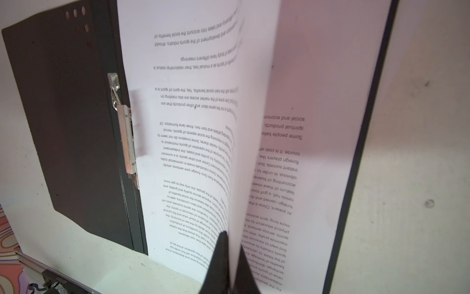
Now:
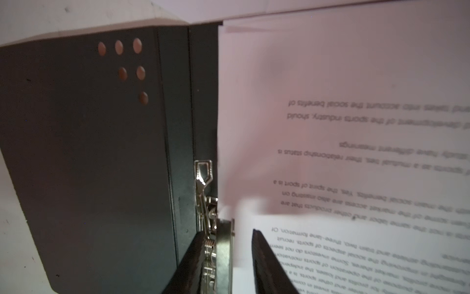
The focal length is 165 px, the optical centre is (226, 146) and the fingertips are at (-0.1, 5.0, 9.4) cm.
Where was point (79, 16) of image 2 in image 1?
out of view
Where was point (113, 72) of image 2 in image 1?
[74, 29]
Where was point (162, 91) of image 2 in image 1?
[97, 37]
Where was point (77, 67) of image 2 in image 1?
[56, 29]
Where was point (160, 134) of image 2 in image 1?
[99, 66]
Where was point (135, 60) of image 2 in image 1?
[83, 19]
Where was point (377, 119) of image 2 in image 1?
[193, 40]
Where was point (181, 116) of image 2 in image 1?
[107, 52]
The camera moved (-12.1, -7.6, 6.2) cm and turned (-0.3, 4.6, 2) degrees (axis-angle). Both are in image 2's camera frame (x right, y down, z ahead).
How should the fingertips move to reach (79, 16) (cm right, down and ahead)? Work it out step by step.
Same point in image 1: out of view, so can't triangulate
Depth by eye ≈ 11.7 cm
Right of the camera ≈ -10.5 cm
Down from the camera ≈ -8.7 cm
Offset = (right, down, depth) − fingertips = (-10.5, -8.7, 11.7) − (-0.1, 5.0, 9.4) = (-10.4, -13.7, 2.3) cm
If I closed now, would that point be between the fingertips? no
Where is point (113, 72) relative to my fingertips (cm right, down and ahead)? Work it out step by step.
Same point in image 1: (74, 29)
Lens distortion: small
Corrected for the turn = (74, 29) rotated by (0.3, -4.6, -2) degrees = (42, 24)
Shift in x = 42 − 113 = -71 px
Pixels from centre = 42 − 226 = -184 px
Depth = (focal length × move right − pixels from centre × move ahead) ÷ shift = (165 × (-12.1) − (-184) × 6.2) ÷ (-71) = (-1996.5 − (-1140.8)) ÷ (-71) = -855.7 ÷ (-71) = 12.1 cm
Right of the camera ≈ -8.3 cm
Down from the camera ≈ -5.1 cm
Offset = (right, down, depth) − fingertips = (-8.3, -5.1, 12.1) − (-0.1, 5.0, 9.4) = (-8.2, -10.1, 2.7) cm
If I closed now, would that point be between the fingertips? no
